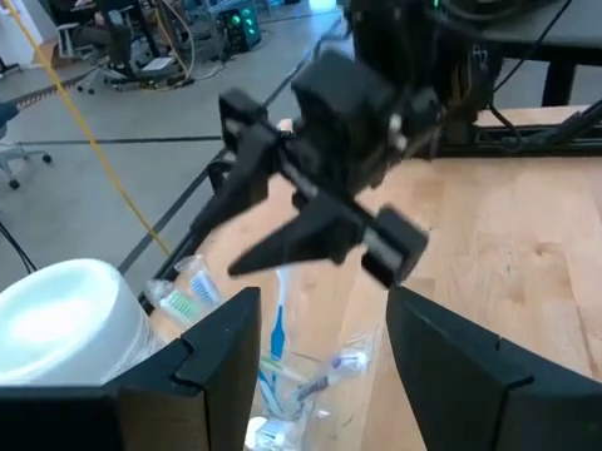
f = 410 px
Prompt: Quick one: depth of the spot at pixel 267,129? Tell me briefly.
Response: Roughly 28.0 cm.

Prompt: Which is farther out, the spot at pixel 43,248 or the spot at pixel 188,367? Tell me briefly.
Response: I think the spot at pixel 43,248.

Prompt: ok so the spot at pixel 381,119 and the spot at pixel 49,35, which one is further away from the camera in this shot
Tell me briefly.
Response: It would be the spot at pixel 49,35.

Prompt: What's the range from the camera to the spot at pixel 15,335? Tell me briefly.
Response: Looks like 23.4 cm.

